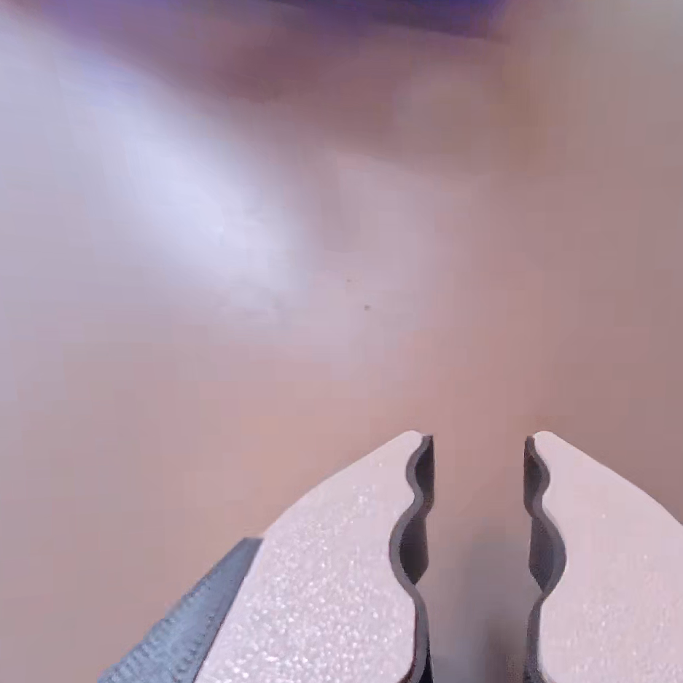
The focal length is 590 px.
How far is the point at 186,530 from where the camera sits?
0.181 m

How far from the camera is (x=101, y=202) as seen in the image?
283mm

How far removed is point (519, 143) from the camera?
0.794ft

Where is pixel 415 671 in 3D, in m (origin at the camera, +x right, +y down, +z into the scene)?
(0.009, 0.040, 0.065)

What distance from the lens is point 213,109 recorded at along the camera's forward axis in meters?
0.302

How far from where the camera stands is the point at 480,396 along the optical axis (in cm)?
18.0

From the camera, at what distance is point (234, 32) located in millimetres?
334

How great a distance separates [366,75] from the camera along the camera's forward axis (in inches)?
11.44

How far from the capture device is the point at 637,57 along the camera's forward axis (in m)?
0.253

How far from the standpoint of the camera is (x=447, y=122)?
260 millimetres
